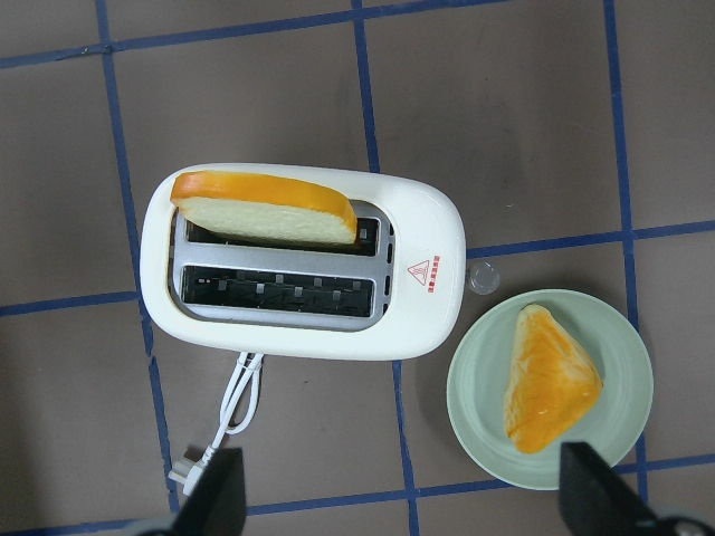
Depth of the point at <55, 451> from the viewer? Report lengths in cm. It's about 53.6 cm away.
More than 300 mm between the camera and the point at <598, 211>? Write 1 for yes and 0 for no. 1
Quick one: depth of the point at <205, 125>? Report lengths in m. The depth is 0.502 m.
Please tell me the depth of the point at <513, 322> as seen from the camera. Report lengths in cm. Estimated at 51.0 cm.
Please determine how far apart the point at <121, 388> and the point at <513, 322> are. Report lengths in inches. About 15.8 in.
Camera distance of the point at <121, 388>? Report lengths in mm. It's 529 mm away.
